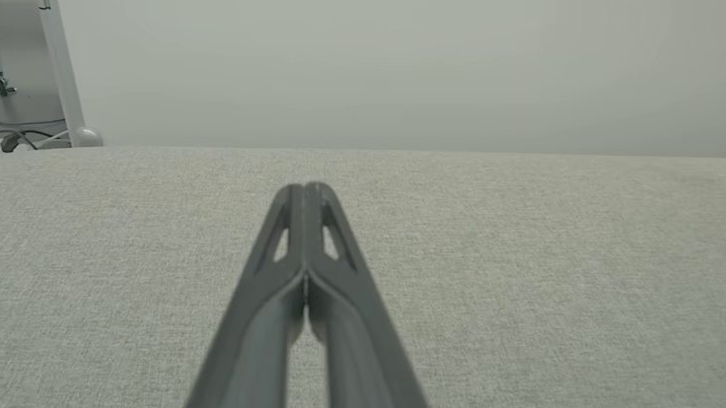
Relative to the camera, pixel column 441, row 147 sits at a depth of 26.1 in.
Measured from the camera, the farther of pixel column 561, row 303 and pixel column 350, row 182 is pixel column 350, row 182.
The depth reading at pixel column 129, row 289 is 10.3 in.
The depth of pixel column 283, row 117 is 24.5 in.
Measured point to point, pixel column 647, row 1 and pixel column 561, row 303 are 17.2 in apart.
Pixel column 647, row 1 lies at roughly 22.1 in from the camera.
